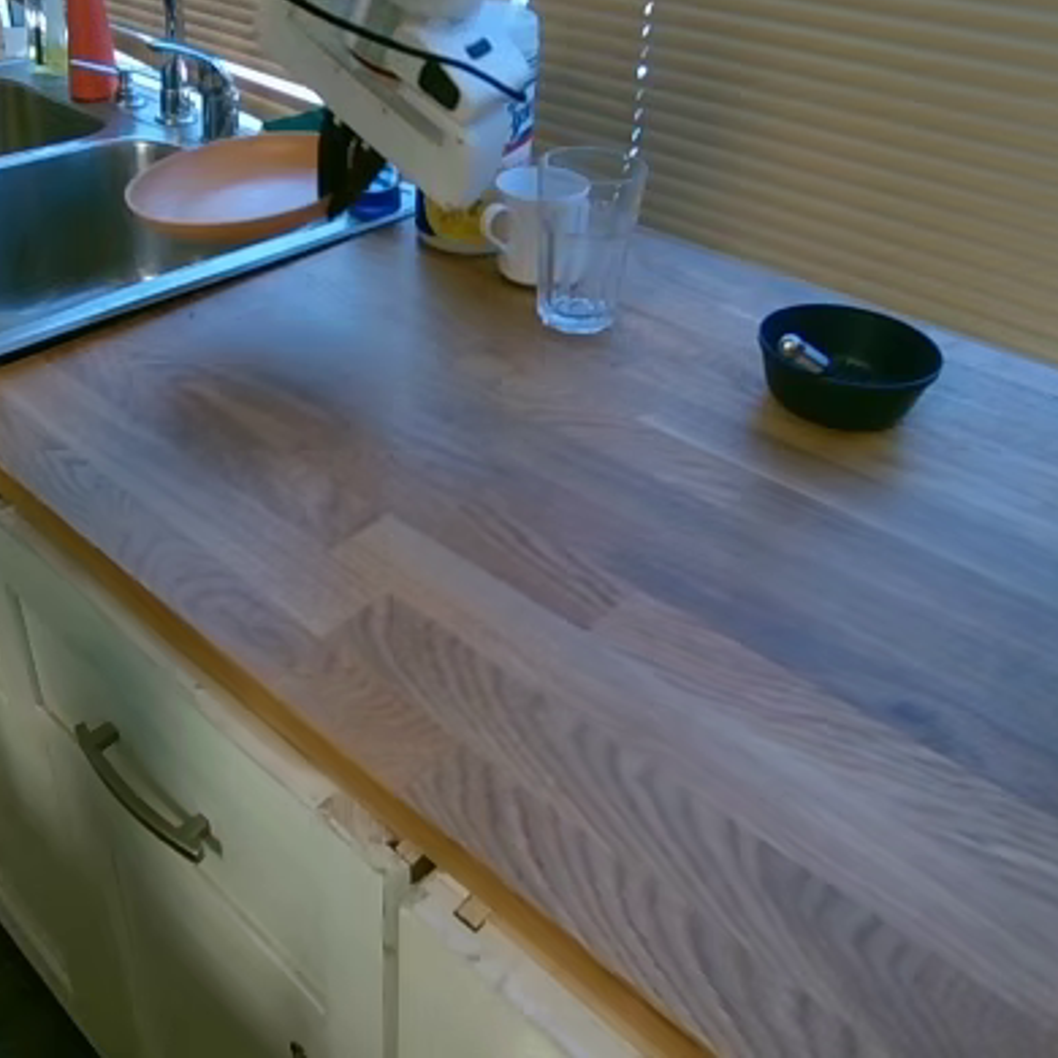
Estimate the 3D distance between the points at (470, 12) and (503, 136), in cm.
8.2
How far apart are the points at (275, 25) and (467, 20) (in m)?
0.154
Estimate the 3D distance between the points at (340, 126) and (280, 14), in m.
0.083
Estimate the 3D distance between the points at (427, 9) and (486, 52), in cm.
5.1
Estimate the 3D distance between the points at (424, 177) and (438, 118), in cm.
5.4
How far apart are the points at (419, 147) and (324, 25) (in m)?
0.102
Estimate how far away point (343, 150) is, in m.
0.757
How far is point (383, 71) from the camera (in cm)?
67.1
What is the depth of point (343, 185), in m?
0.776
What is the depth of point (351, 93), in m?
0.712
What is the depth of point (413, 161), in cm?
70.6
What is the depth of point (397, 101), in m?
0.692
